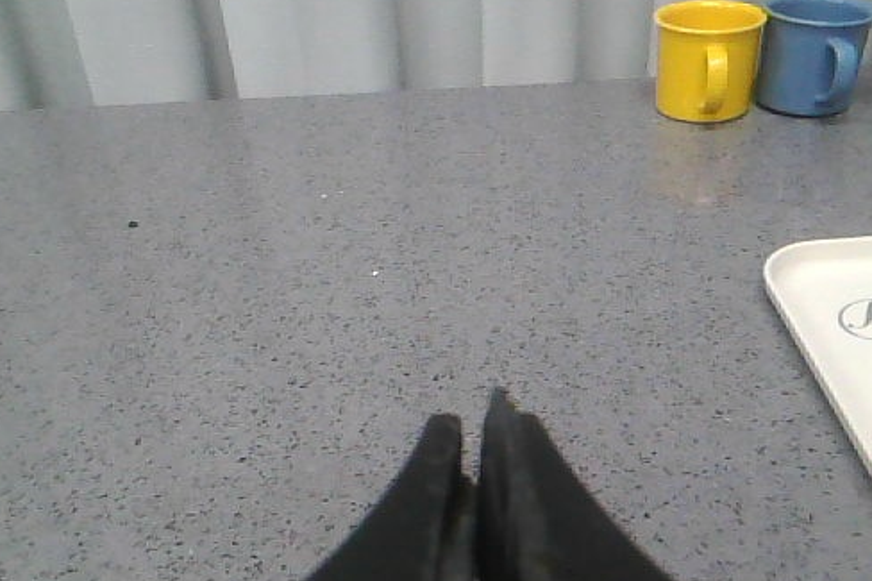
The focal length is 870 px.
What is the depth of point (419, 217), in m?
0.52
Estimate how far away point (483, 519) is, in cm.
11.4
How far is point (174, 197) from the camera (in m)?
0.56
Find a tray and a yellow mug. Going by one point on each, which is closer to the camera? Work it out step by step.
Tray: pixel (853, 299), depth ≈ 42.4 cm
Yellow mug: pixel (706, 38), depth ≈ 58.4 cm
Comparison: 42.4 < 58.4
Answer: tray
